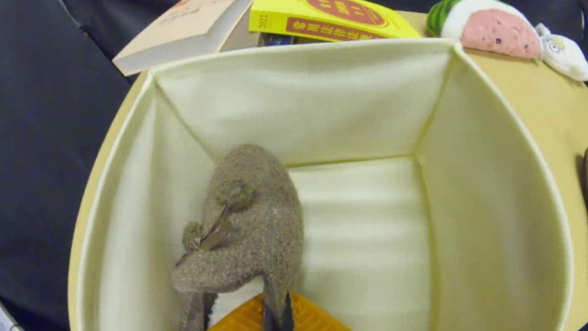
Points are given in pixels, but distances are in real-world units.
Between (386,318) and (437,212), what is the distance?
0.12m

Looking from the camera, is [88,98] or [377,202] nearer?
[377,202]

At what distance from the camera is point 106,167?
0.10 m

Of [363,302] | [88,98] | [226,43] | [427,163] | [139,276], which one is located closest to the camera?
[139,276]

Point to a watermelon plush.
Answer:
(488, 24)

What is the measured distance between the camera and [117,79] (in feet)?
2.29

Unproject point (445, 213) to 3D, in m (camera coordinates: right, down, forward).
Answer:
(0.123, 0.042, 0.176)

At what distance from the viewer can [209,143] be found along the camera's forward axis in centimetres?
20.1

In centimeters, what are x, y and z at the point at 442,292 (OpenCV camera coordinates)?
(12.8, 12.0, 16.0)

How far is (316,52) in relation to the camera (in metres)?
0.12

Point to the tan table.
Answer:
(563, 106)

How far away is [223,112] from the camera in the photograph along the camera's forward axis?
0.17m

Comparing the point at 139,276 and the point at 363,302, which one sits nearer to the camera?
the point at 139,276

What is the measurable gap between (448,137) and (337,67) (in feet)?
0.32

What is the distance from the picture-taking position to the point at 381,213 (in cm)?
22.2

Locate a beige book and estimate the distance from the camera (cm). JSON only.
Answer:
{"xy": [185, 27], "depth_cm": 28.0}

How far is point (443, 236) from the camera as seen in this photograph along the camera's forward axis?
0.18 meters

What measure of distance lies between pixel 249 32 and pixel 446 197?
0.33 m

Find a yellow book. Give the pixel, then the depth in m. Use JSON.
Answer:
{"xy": [327, 13], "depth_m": 0.294}

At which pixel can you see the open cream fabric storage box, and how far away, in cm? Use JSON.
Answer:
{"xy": [484, 225], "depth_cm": 11.7}

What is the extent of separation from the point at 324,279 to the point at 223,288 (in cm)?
11.3

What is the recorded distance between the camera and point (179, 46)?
0.880ft
